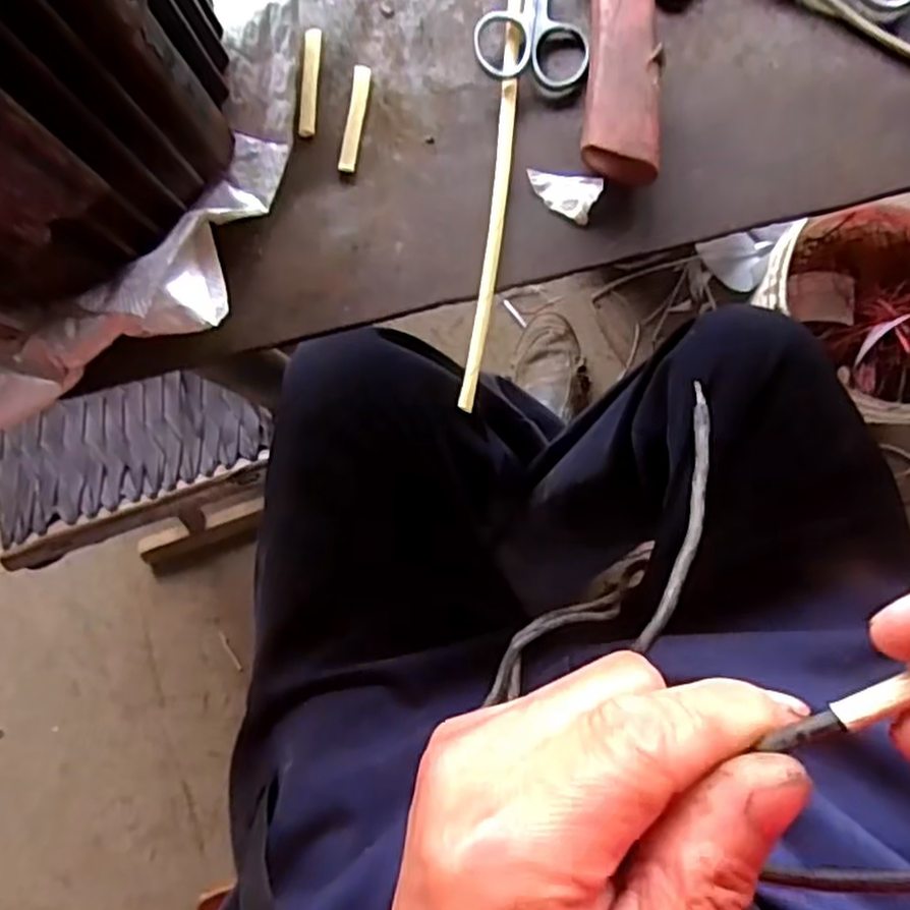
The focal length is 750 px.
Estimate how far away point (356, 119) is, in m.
0.329
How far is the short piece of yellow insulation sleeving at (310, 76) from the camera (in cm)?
33.4
